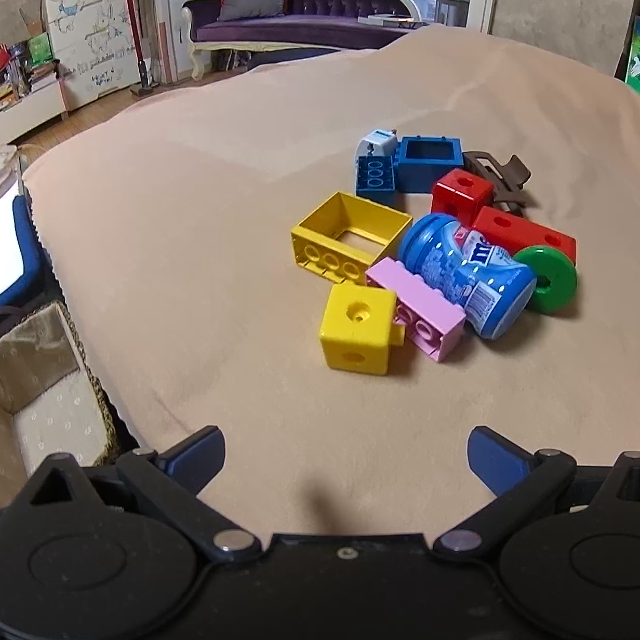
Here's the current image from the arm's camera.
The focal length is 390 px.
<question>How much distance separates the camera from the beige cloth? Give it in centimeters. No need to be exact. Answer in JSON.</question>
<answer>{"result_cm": 33}</answer>
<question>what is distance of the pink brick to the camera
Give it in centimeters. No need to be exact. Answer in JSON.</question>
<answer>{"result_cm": 21}</answer>
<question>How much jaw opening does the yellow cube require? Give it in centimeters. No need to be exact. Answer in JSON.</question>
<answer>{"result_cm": 5}</answer>
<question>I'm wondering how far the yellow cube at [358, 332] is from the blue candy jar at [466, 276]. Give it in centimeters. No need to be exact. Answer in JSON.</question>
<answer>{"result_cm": 7}</answer>
